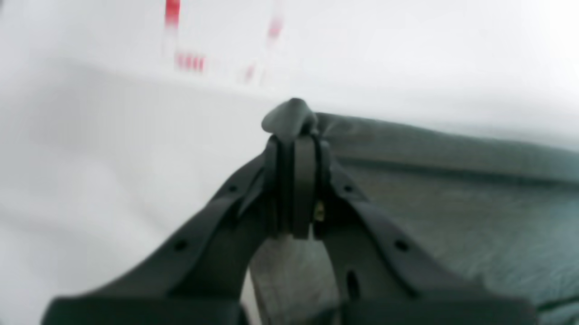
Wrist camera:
**Could you estimate how far the spot at pixel (388, 50) is from the camera?**
21.6 centimetres.

**Distance of the spot at pixel (66, 70) from the lens?**
18.7 centimetres.

**How far away does the spot at pixel (234, 123) sit from the point where this was shot?**
20.8 centimetres.

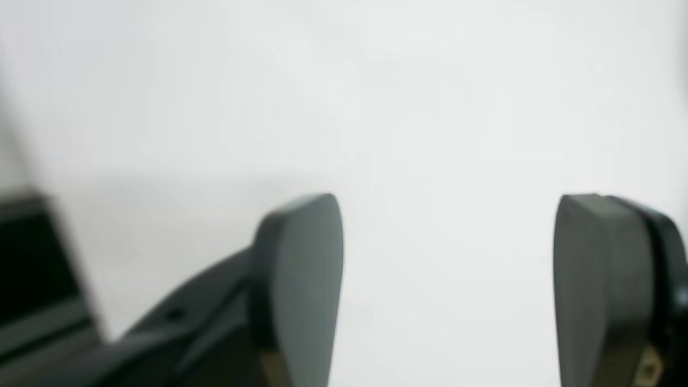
**Could you estimate how far the spot at pixel (594, 176) is from the camera?**
18.6 centimetres.

**Distance of the spot at pixel (625, 30) from the lens?**
17.4 centimetres.

**How far away does the spot at pixel (408, 154) sit from the point where this was shot?**
22.6 centimetres.

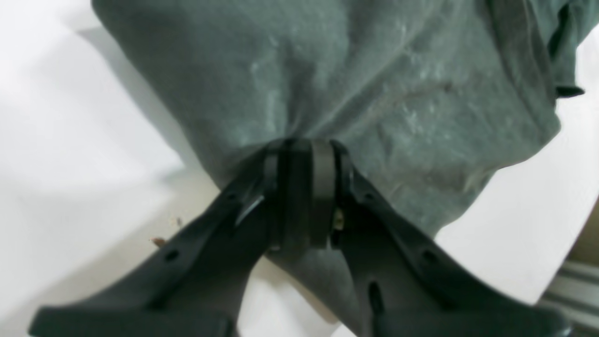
**Could you estimate how far the spot at pixel (113, 59) is from the camera?**
9.1 centimetres.

**Distance of the spot at pixel (454, 231) from the lens?**
17.8 centimetres.

**How far away does the spot at pixel (53, 249) sit from the point where this was shot?**
8.9 centimetres.

